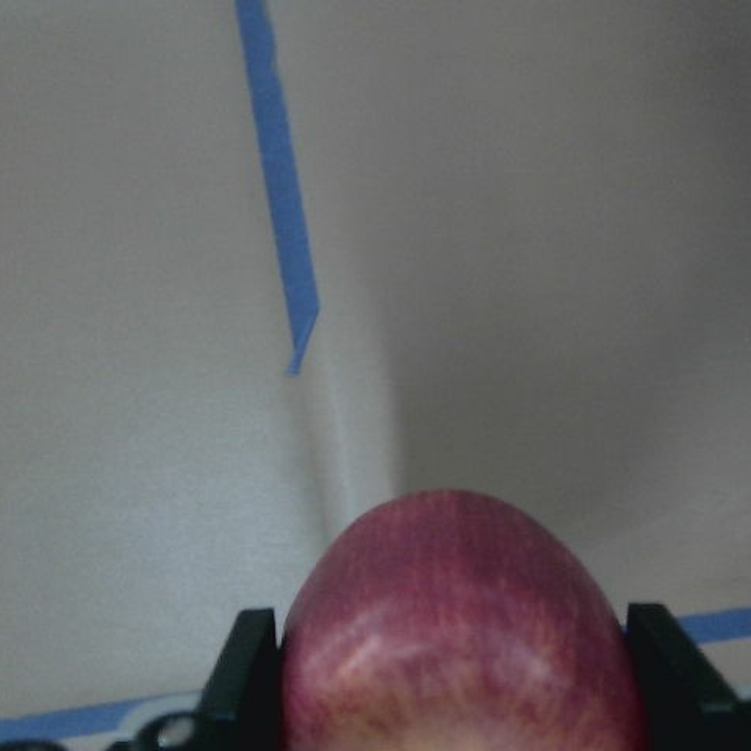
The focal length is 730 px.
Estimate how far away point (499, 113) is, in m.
0.212
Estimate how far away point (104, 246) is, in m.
0.221
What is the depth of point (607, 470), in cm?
22.1
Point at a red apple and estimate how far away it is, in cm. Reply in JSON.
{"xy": [448, 629], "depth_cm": 12.5}
